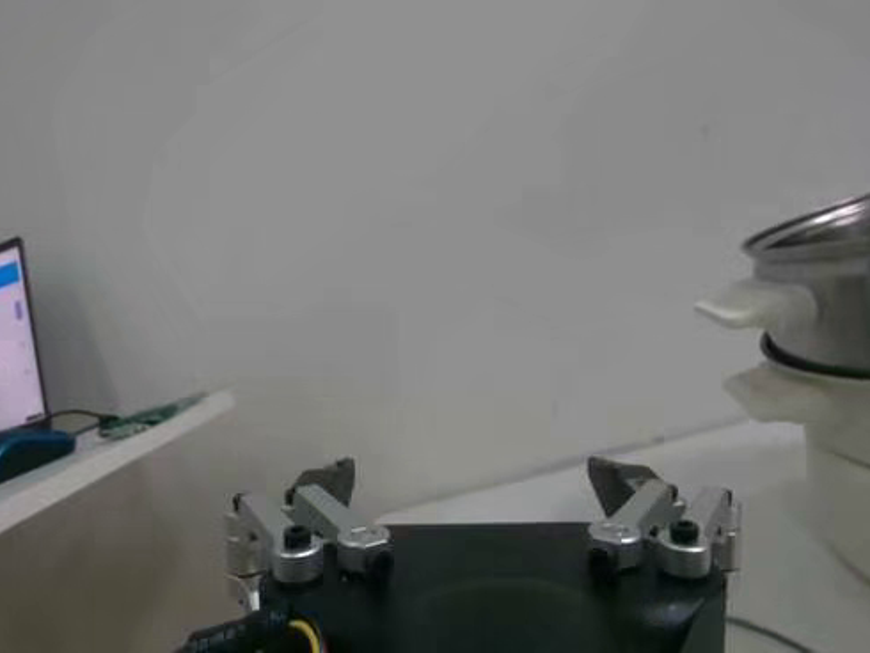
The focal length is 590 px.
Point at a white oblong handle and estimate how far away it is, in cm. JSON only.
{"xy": [766, 304], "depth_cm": 32.8}
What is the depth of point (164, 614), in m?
0.815
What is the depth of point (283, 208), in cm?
70.8
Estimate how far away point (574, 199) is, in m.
0.655
